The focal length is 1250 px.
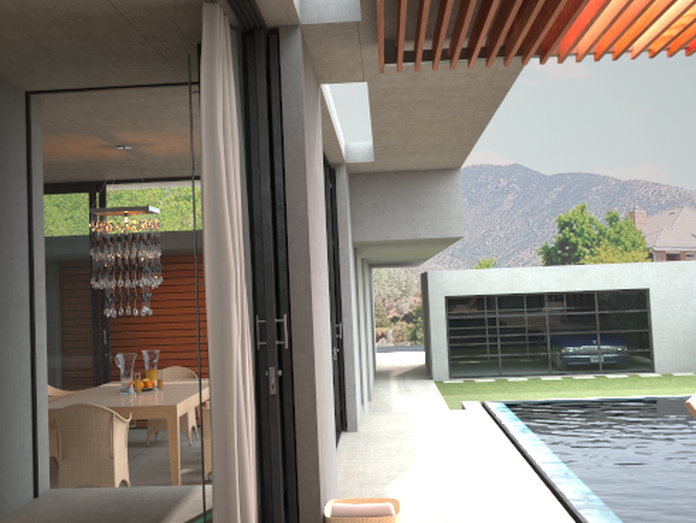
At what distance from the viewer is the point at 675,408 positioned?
16.9 m

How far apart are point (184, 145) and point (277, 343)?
615 cm

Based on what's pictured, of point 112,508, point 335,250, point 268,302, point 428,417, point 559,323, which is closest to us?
point 268,302

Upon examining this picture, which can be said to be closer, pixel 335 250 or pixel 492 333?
pixel 335 250

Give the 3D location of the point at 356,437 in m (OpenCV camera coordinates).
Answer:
(0.09, 2.04, 14.84)

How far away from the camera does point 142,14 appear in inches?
266

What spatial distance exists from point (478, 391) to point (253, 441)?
2182cm

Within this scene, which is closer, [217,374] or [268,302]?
[217,374]

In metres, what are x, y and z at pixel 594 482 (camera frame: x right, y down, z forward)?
(2.10, 1.88, 11.09)

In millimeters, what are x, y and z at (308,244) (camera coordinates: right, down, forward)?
(-230, -99, 7207)

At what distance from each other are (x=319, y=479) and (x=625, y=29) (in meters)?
3.02

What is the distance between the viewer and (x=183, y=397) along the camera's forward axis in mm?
11607

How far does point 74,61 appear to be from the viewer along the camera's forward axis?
8006 millimetres

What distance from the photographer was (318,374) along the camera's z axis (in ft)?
24.6

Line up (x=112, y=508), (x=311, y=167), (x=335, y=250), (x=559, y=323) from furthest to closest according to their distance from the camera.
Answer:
(x=559, y=323)
(x=335, y=250)
(x=112, y=508)
(x=311, y=167)

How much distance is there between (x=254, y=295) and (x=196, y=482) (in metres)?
4.56

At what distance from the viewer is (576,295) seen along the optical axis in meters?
32.6

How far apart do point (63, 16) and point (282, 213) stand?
5.49ft

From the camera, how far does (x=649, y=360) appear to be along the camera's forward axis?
32.5 meters

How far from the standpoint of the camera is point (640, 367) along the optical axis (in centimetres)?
3252

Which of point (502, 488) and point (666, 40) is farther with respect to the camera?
point (502, 488)

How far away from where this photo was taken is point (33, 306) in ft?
29.7

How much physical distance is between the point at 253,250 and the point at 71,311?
9.44m
